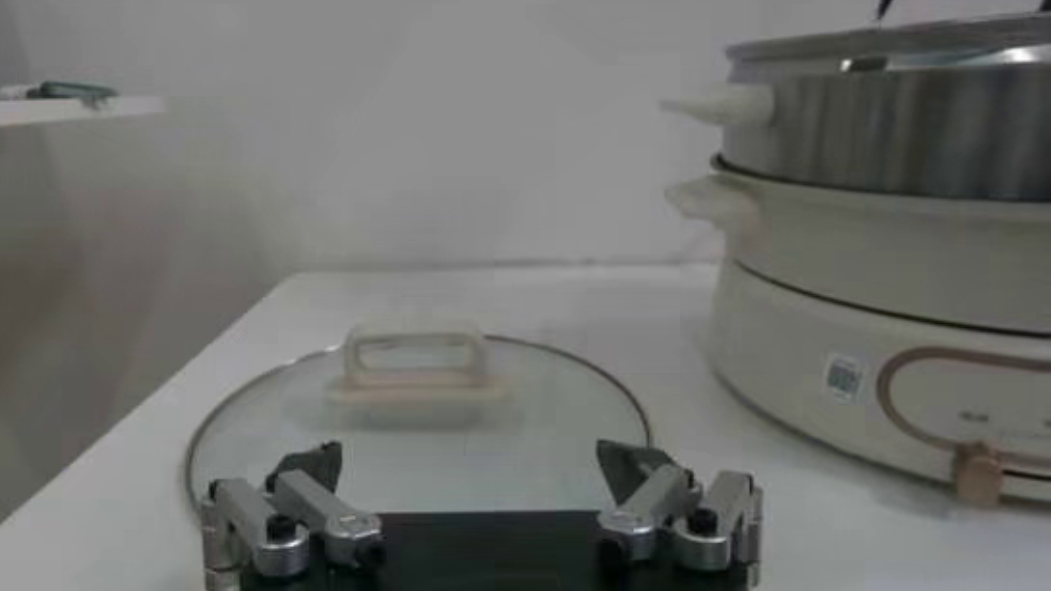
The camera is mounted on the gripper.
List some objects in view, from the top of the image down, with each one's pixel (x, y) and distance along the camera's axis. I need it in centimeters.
- glass pot lid: [1017, 39]; 24.9 cm
- white electric cooker: [881, 199]; 28.7 cm
- glass pot lid: [454, 418]; 40.6 cm

